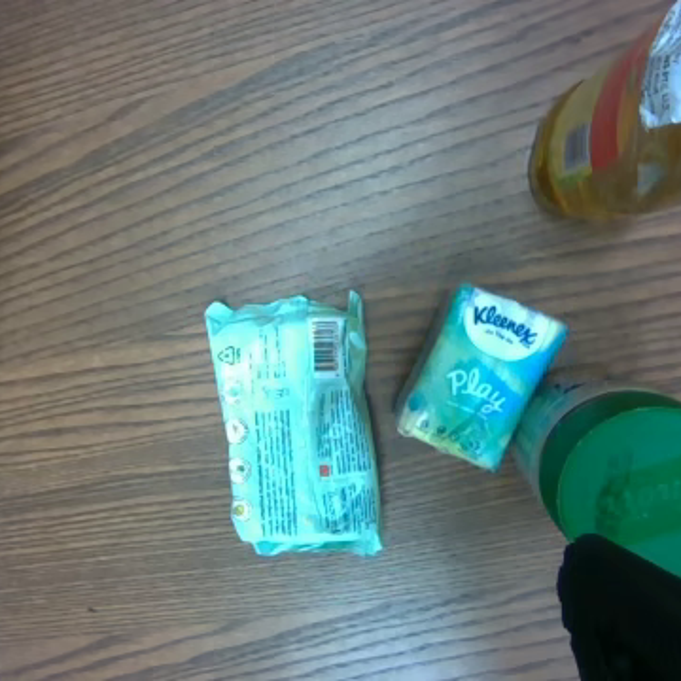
Does the teal packet near (494, 341) measure less than 0.07 m from side to side? (yes/no)
Answer: Yes.
nearer the camera? the green-lidded jar or the green packet near (288, 343)
Answer in a sentence.
Answer: Of the two, the green-lidded jar and the green packet near (288, 343), the one nearest the camera is the green-lidded jar.
If I'm looking through this camera, how far away is the teal packet near (494, 341)? No need to be exact. Answer in a sentence.
Answer: The teal packet near (494, 341) has a depth from the camera of 0.27 m.
How much jaw opening does the green packet near (288, 343) require? No need to be exact. Tell me briefly.
Answer: The green packet near (288, 343) is roughly 0.07 m across.
Measure the green packet near (288, 343) for me, longest side. No need to be exact. Answer in a sentence.
Answer: The actual length of the green packet near (288, 343) is close to 0.12 m.
